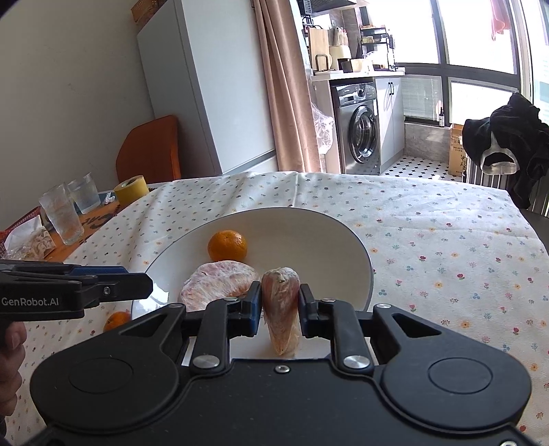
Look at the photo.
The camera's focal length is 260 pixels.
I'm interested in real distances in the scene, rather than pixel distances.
measured distance the spot at (366, 82) to the spot at (134, 327): 203 cm
measured distance the spot at (207, 348) to the spot at (117, 56): 155 cm
measured distance the spot at (73, 160) to the spot at (279, 255): 131 cm
the spot at (117, 56) depth value: 93 cm
greater camera distance (the spot at (279, 255), the spot at (207, 348)): the spot at (279, 255)
the spot at (366, 82) or the spot at (134, 327) in front: the spot at (134, 327)
camera-to-spot at (73, 160) distance: 95 cm
